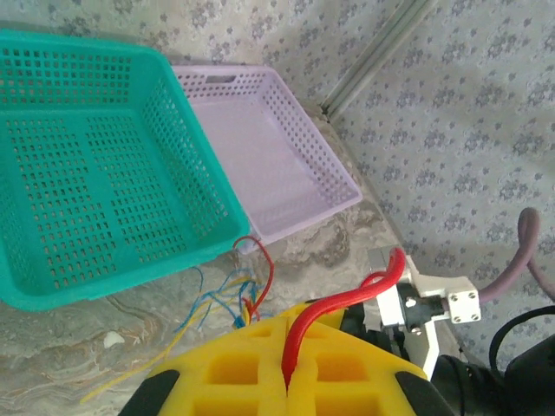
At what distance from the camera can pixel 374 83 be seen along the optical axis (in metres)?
0.824

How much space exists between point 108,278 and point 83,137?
0.279m

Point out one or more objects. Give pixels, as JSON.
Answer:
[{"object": "red cable", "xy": [347, 299]}]

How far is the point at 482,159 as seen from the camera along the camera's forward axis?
663mm

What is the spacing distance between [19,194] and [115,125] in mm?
181

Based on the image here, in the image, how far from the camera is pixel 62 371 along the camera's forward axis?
35.9 centimetres

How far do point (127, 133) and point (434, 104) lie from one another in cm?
60.9

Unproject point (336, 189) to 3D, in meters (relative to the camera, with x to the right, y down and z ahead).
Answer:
(0.108, -0.038, 0.667)

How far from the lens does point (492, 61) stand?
625 millimetres

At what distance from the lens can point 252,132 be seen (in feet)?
2.278

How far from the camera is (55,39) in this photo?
44.5 centimetres

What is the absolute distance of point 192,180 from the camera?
0.499 m

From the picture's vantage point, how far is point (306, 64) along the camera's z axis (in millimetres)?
749

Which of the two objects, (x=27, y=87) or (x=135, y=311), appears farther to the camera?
(x=27, y=87)

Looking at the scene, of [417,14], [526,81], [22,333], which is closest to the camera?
[22,333]

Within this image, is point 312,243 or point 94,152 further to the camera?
point 312,243

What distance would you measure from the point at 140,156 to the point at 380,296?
1.514 ft

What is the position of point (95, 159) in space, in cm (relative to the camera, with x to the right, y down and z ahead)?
(-27.4, -7.3, 49.7)
